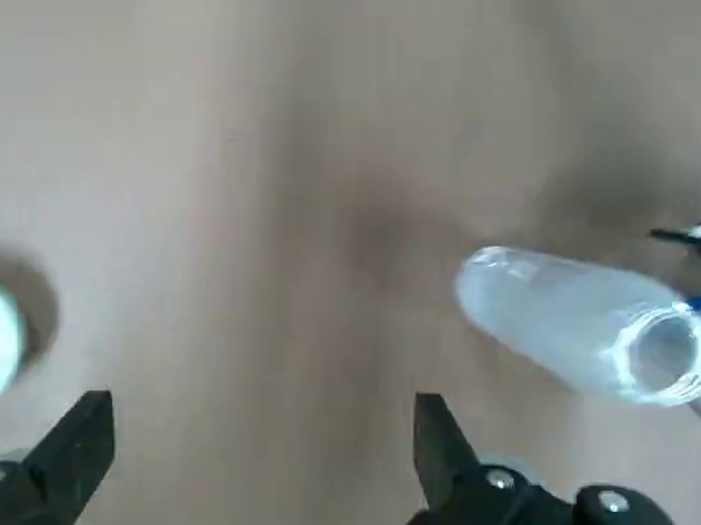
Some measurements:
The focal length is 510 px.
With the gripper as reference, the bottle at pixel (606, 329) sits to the right.
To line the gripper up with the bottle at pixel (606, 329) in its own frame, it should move 7.5 inches to the right and 0.9 inches down.
